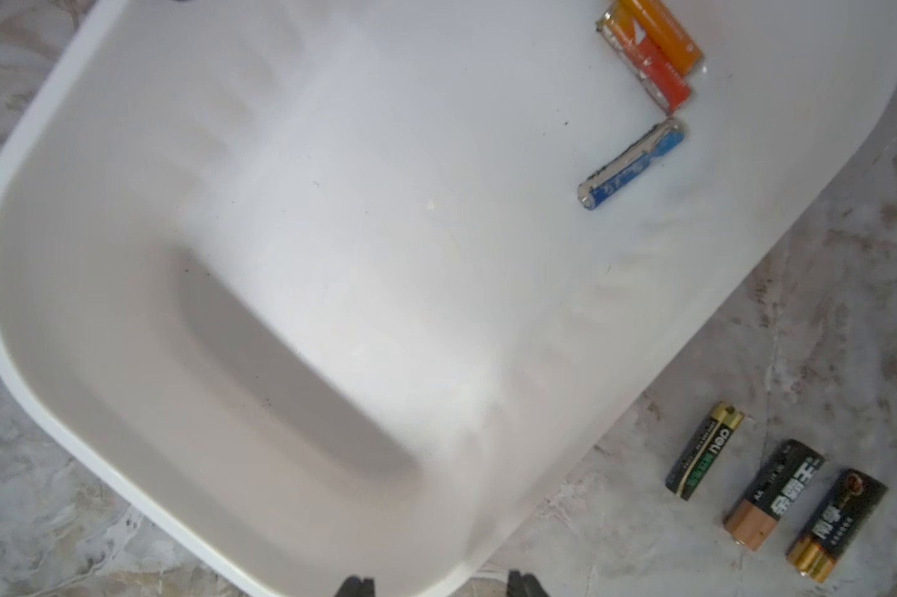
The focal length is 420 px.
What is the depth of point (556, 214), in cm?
17.2
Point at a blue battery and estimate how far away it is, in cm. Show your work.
Pixel: (631, 164)
Edges: (580, 201), (682, 123)
Span in the image = √((682 − 580)² + (201 − 123)²) = 128 px
Real span ≈ 4.8 cm
Depth = focal length × real span ÷ span in the image = 420 × 4.8 ÷ 128 = 15.8 cm
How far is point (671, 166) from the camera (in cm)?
17.1
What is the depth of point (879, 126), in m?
0.173
